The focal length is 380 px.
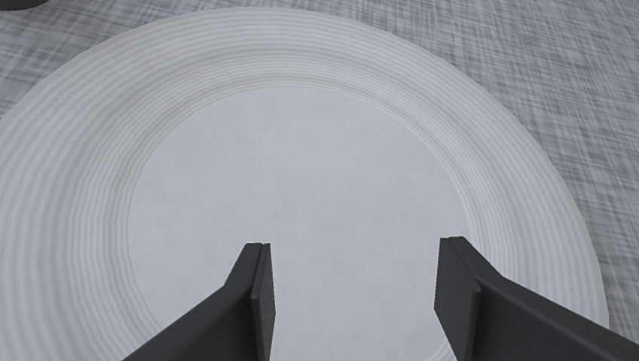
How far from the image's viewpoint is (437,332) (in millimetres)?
157

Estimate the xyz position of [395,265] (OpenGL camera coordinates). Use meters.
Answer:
(0.034, -0.038, -0.170)

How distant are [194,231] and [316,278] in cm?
5.5

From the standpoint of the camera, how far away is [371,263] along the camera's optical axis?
6.63 inches

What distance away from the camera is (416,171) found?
20.2 cm

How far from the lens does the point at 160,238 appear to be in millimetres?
156

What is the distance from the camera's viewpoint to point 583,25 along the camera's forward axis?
332 mm

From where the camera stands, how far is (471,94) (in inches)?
9.02

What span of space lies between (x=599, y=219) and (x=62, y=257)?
0.26 metres

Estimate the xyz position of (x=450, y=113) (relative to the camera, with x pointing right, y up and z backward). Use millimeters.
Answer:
(76, 39, -221)

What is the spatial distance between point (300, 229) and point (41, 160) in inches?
4.31

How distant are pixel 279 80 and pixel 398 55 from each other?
0.254 ft

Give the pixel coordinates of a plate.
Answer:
(280, 165)

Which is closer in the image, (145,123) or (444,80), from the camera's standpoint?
(145,123)

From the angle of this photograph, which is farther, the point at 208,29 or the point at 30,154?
the point at 208,29

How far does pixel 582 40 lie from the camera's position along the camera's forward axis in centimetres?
31.8

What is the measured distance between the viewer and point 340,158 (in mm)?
197

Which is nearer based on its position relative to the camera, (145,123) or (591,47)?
(145,123)
